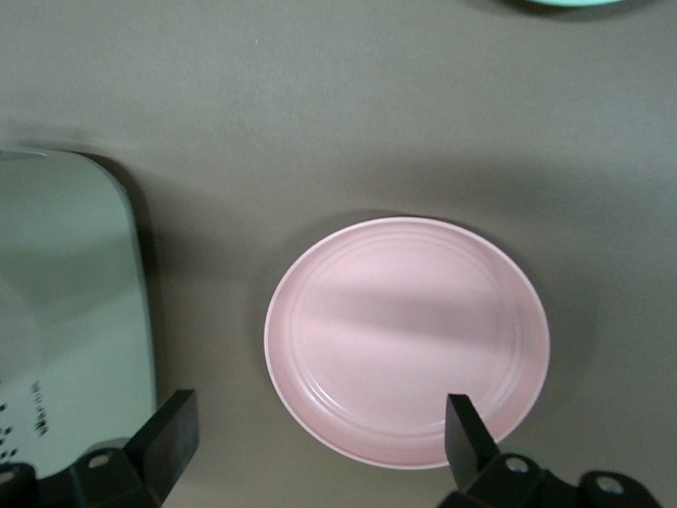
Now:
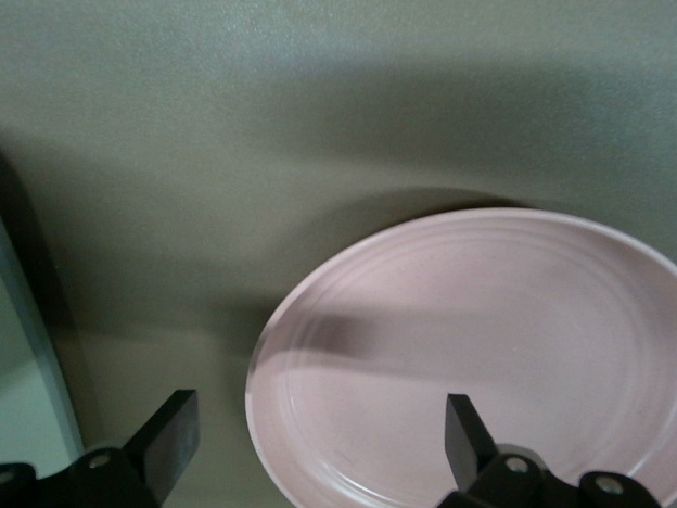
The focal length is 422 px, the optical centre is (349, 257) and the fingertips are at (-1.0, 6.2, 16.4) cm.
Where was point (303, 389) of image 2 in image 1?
[299, 336]
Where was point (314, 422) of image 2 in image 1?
[306, 361]
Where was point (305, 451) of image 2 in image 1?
[299, 378]
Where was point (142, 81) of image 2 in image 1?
[221, 149]
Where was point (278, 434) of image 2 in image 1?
[282, 363]
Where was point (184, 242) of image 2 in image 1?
[234, 236]
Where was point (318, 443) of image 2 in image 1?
[308, 375]
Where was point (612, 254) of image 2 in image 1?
[486, 258]
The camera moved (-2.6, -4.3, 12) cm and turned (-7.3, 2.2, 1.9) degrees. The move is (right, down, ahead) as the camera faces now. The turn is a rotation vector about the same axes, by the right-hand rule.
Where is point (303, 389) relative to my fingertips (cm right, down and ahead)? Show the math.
Same point in image 1: (299, 336)
Lens distortion: small
With the camera's turn undone = (299, 336) rotated by (7.3, -2.2, -1.9) degrees = (285, 283)
Shift in y = 283 - 389 = -106 px
Pixels from centre = 283 - 257 = 26 px
Depth = (focal length * move down - pixels from centre * move ahead) / shift = (422 * (-4.3) - 26 * 12) / (-106) = (-1814.6 - 312) / (-106) = -2126.6 / (-106) = 20.1 cm
Right of the camera = (x - centre x) * depth / focal length = (303 - 349) * 20.1 / 422 = -2.2 cm
Down from the camera = (y - centre y) * depth / focal length = (389 - 257) * 20.1 / 422 = 6.3 cm
Offset = (right, down, depth) - fingertips = (-2.2, 6.3, 20.1) - (-1.0, 6.2, 16.4) = (-1.2, 0.1, 3.7) cm
Would closing now pinch that exact spot? no
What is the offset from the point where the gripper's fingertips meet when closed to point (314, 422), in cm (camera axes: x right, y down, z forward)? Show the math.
Same point in image 1: (306, 361)
Lens distortion: small
With the camera's turn undone = (306, 361) rotated by (7.3, -2.2, -1.9) degrees = (293, 307)
Shift in y = 307 - 422 = -115 px
Pixels from centre = 307 - 257 = 50 px
Depth = (focal length * move down - pixels from centre * move ahead) / shift = (422 * (-4.3) - 50 * 12) / (-115) = (-1814.6 - 600) / (-115) = -2414.6 / (-115) = 21.0 cm
Right of the camera = (x - centre x) * depth / focal length = (314 - 349) * 21.0 / 422 = -1.7 cm
Down from the camera = (y - centre y) * depth / focal length = (422 - 257) * 21.0 / 422 = 8.2 cm
Offset = (right, down, depth) - fingertips = (-1.7, 8.2, 21.0) - (-1.0, 6.2, 16.4) = (-0.7, 2.0, 4.6) cm
Would closing now pinch that exact spot? no
